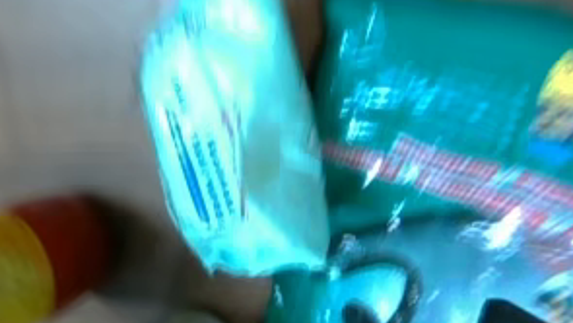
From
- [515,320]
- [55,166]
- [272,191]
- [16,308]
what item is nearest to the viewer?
[515,320]

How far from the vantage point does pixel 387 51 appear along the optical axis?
227mm

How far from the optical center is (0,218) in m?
0.282

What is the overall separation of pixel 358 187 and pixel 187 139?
2.62 inches

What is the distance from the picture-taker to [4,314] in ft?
0.858

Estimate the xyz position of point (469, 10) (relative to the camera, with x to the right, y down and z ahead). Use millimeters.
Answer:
(59, -50, 216)

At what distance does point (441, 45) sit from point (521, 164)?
0.045m

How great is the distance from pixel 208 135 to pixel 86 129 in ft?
0.373

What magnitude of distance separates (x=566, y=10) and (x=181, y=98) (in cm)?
13.2

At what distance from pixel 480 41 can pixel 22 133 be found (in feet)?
0.816

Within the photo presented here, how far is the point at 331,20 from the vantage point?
0.239 meters

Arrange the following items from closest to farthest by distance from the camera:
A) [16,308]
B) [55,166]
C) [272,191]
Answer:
[272,191] < [16,308] < [55,166]

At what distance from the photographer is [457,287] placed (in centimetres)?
24.1

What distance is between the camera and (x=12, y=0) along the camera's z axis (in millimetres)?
323

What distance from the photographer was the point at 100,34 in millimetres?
301

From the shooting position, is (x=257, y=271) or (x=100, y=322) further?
(x=100, y=322)

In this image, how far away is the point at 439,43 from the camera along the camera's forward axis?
0.714 feet

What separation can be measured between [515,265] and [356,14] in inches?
3.95

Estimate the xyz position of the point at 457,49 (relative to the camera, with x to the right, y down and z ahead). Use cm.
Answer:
(5.5, -3.7, 21.5)

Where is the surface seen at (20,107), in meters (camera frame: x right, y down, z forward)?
(-0.150, -0.029, 0.337)

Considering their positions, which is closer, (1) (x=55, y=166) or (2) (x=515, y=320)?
(2) (x=515, y=320)

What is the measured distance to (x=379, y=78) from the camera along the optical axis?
230mm
